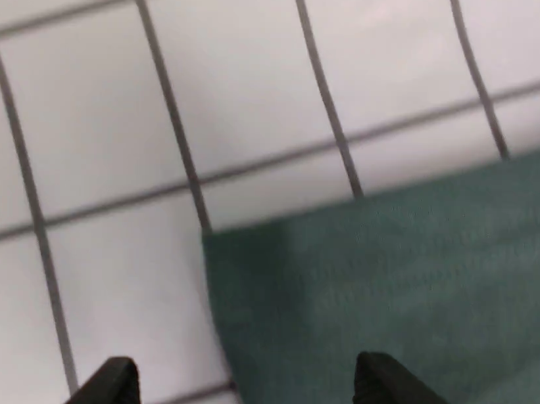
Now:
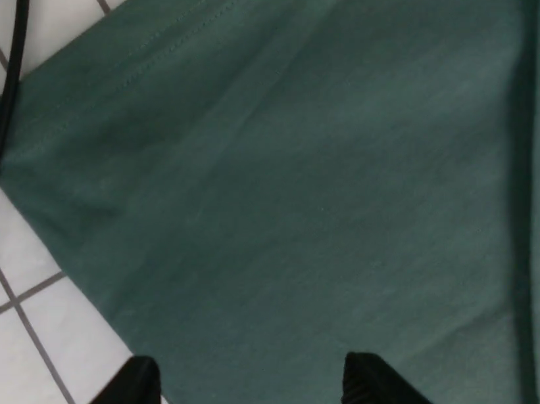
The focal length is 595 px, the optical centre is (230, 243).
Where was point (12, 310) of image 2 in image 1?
out of view
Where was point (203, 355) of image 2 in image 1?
out of view
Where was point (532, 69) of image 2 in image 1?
out of view
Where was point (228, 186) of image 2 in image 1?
out of view
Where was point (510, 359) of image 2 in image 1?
out of view
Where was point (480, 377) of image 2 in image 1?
out of view
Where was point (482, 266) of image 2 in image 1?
out of view
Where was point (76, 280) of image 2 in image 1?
out of view
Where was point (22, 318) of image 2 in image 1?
out of view
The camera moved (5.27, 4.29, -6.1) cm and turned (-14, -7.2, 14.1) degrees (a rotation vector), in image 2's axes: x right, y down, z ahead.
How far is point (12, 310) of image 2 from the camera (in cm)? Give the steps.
In image 1: out of view, so can't triangulate
Depth by eye ≈ 22.0 cm
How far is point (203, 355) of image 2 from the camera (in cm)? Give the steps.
In image 1: out of view, so can't triangulate
Depth by eye ≈ 21.1 cm
